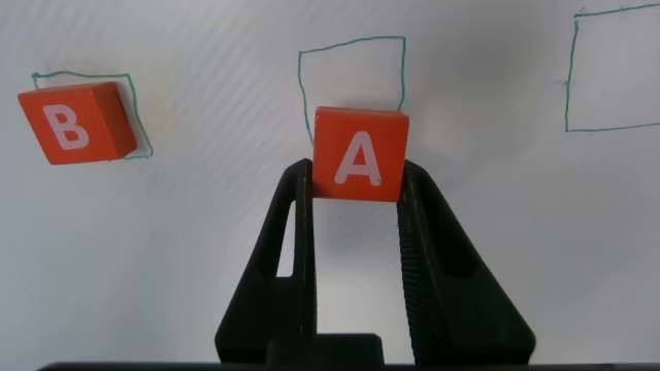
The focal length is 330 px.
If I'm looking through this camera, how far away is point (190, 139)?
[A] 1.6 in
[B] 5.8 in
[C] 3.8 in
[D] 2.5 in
[B]
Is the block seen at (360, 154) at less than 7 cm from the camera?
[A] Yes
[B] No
[B]
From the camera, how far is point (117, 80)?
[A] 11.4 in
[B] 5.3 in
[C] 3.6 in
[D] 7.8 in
[B]
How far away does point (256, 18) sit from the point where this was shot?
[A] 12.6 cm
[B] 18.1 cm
[A]
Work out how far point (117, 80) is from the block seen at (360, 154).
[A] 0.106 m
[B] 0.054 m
[A]
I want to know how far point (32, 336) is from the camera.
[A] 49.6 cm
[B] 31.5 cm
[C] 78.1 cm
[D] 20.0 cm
[D]
